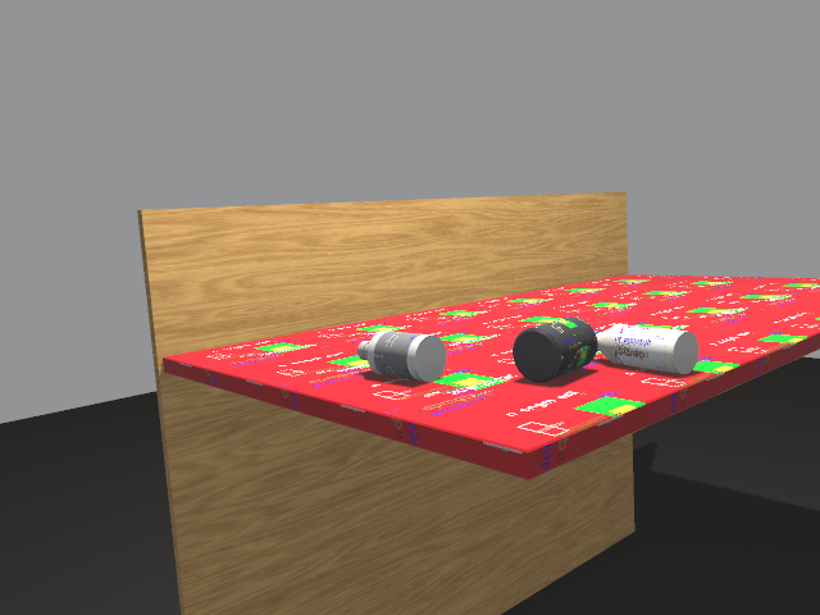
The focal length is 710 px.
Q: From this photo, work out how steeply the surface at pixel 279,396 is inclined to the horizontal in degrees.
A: 90
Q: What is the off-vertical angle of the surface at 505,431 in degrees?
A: 90
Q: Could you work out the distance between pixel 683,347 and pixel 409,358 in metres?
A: 0.362
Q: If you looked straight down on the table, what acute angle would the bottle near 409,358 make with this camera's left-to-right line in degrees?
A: 44
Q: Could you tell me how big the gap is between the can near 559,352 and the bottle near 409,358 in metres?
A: 0.097
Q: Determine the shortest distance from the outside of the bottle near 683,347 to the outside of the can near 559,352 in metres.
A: 0.021
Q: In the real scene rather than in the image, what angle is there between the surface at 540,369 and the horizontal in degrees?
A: 90
